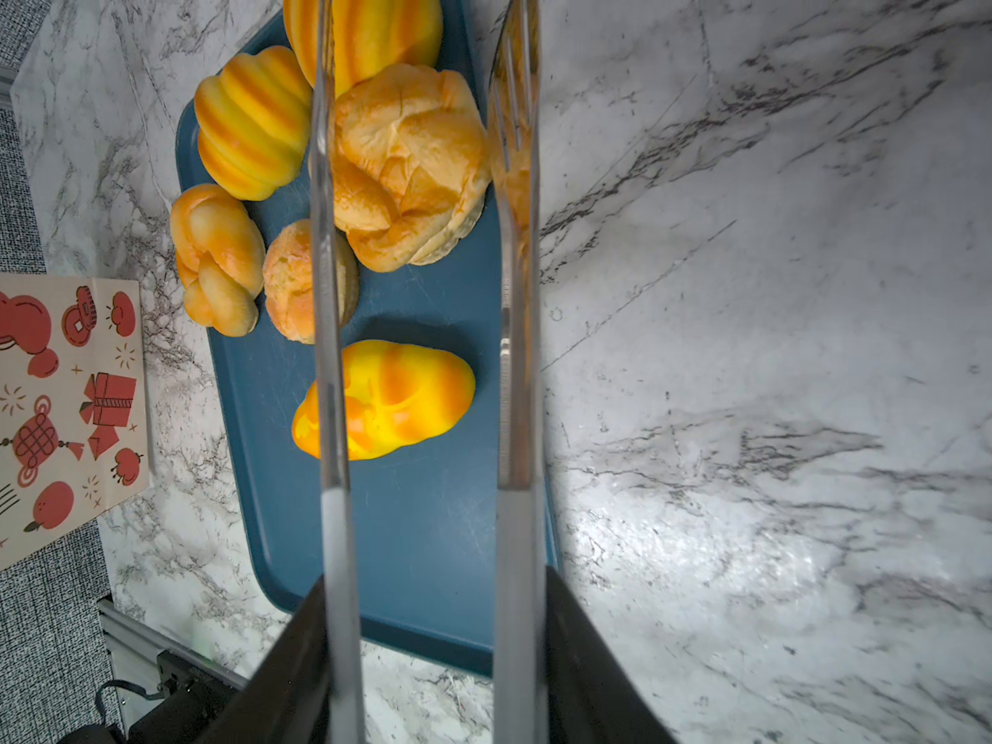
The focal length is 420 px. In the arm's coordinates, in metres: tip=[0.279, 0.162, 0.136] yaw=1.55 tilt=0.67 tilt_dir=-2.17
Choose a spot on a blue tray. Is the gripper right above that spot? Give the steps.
Blue tray: at (423, 491)
Where the gripper would land: (437, 598)
Error right in the image ~ -0.090 m
Error up in the image ~ -0.041 m (measured parallel to the ground, though from here the point appears above the landing spot)
Image right, in the arm's axes = (cos(yaw), sin(yaw)) = (cos(1.55), sin(1.55)) = (0.021, 1.000)
Image up, in the arm's axes = (-sin(yaw), cos(yaw)) = (-1.000, 0.021)
Move = error right * image right + error up * image up = -0.090 * (0.021, 1.000) + (-0.041) * (-1.000, 0.021) = (0.039, -0.091) m
New position = tip + move = (0.279, 0.162) + (0.039, -0.091) = (0.318, 0.071) m
Length of the move = sqrt(0.039**2 + (-0.091)**2) = 0.099 m
Lined up (within 0.02 m)? 0.099 >= 0.02, so no
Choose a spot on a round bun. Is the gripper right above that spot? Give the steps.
Round bun: at (286, 265)
Where the gripper would land: (437, 598)
Error right in the image ~ -0.154 m
Error up in the image ~ 0.083 m
Image right, in the arm's axes = (cos(yaw), sin(yaw)) = (cos(1.55), sin(1.55)) = (0.021, 1.000)
Image up, in the arm's axes = (-sin(yaw), cos(yaw)) = (-1.000, 0.021)
Move = error right * image right + error up * image up = -0.154 * (0.021, 1.000) + 0.083 * (-1.000, 0.021) = (-0.086, -0.152) m
New position = tip + move = (0.279, 0.162) + (-0.086, -0.152) = (0.193, 0.010) m
Length of the move = sqrt((-0.086)**2 + (-0.152)**2) = 0.175 m
Lined up (within 0.02 m)? 0.175 >= 0.02, so no
